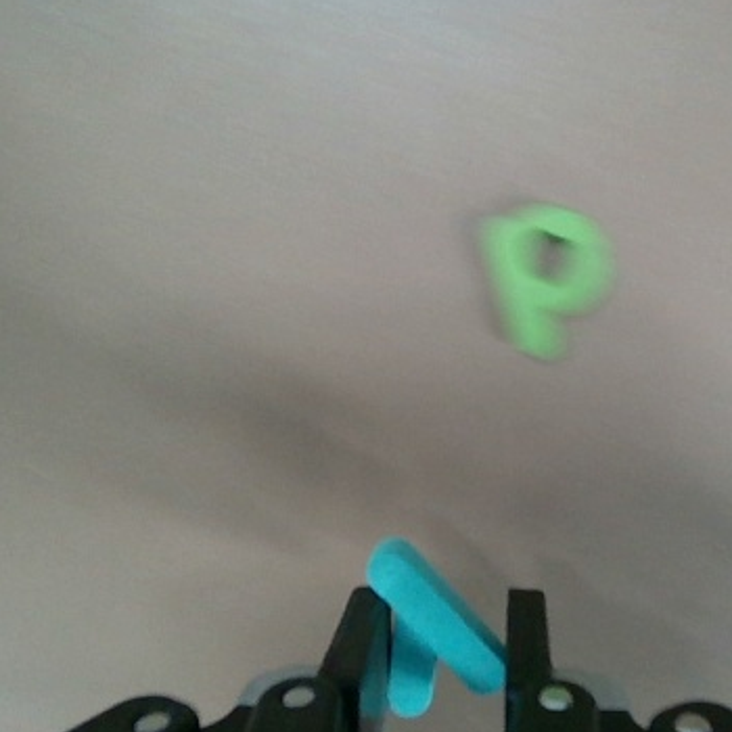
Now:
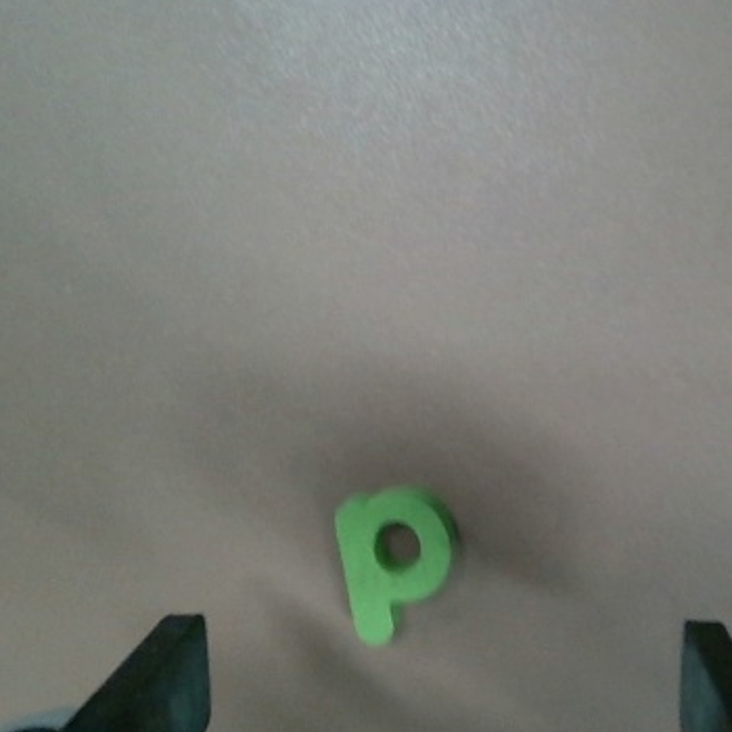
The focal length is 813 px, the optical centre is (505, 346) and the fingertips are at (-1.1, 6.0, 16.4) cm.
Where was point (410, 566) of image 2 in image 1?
[567, 280]
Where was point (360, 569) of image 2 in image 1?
[518, 282]
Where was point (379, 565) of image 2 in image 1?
[536, 277]
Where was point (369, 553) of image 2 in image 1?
[525, 265]
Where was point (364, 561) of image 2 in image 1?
[522, 273]
